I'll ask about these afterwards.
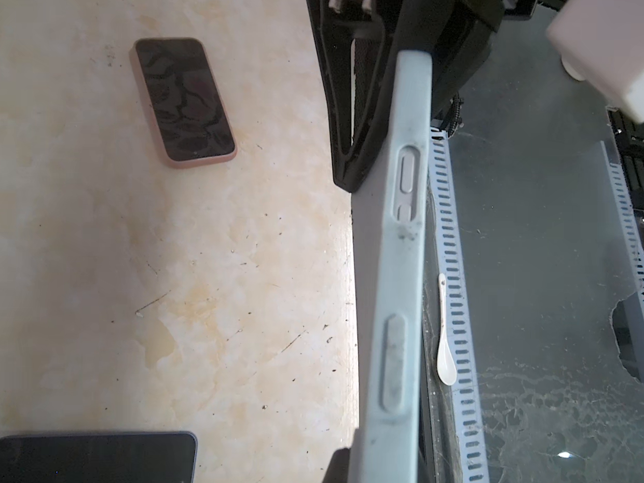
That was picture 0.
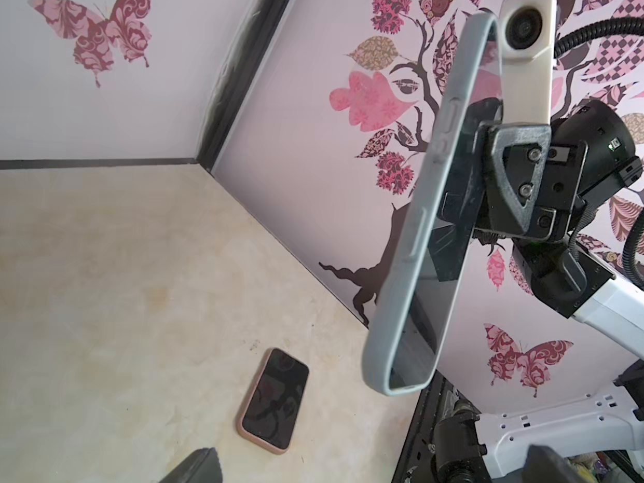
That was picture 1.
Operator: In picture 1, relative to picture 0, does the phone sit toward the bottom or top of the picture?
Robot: bottom
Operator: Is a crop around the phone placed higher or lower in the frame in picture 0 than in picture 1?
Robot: higher
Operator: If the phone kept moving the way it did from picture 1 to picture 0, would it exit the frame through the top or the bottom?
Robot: the top
